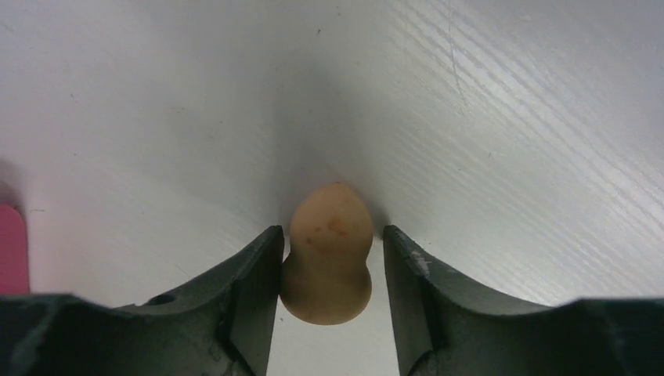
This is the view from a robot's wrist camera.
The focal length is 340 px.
1. Tell me if the spot at pixel column 218, row 301 is nearer to the camera than 10 centimetres. (Y/N)
Y.
2. Tell me if the spot at pixel column 565, row 171 is nearer to the camera than 7.5 centimetres. (Y/N)
N.
3. Tell me if the spot at pixel column 230, row 262 is nearer to the camera than 20 centimetres. (Y/N)
Y.
4. Tell me if the spot at pixel column 85, row 122 is nearer to the camera than 20 centimetres. (Y/N)
Y.
5. Tell me if the spot at pixel column 84, row 285 is nearer to the camera than 11 centimetres. (Y/N)
N.
6. Tell me if the spot at pixel column 324, row 98 is nearer to the camera than 20 centimetres. (Y/N)
Y.
7. For this image, determine the depth of the spot at pixel column 512, row 204.
Around 13.7 centimetres.
8. How much distance lies between the spot at pixel column 230, row 262 and the spot at pixel column 565, row 171, point to point?
Around 12.7 centimetres.
